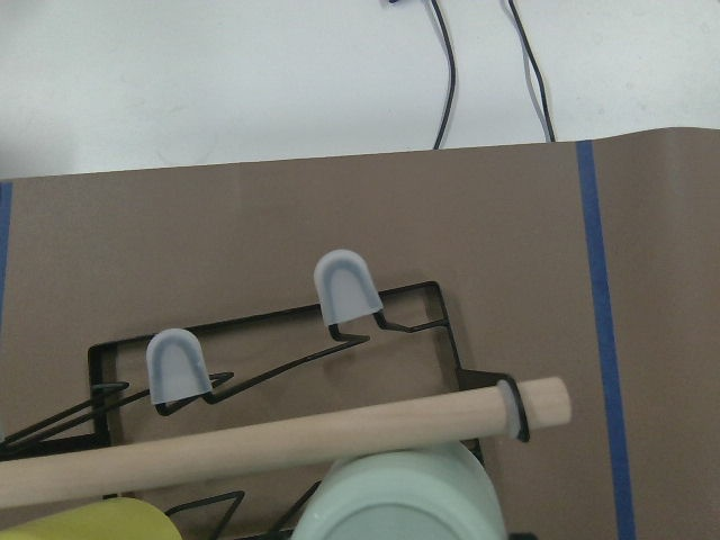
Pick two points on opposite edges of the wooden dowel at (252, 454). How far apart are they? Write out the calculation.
Real size ≈ 1.3 cm
Endpoints: (248, 426), (255, 472)
Apparent size = √((255 - 248)² + (472 - 426)²) = 47 px
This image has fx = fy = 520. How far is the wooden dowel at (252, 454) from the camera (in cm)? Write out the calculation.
Distance = focal length × real size / apparent size = 520 × 1.3 / 47 = 14.4 cm
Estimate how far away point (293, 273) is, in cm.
34.5
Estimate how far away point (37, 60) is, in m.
0.498
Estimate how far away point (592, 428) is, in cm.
31.5
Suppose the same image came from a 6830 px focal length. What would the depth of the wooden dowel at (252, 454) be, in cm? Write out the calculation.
Distance = focal length × real size / apparent size = 6830 × 1.3 / 47 = 188.9 cm
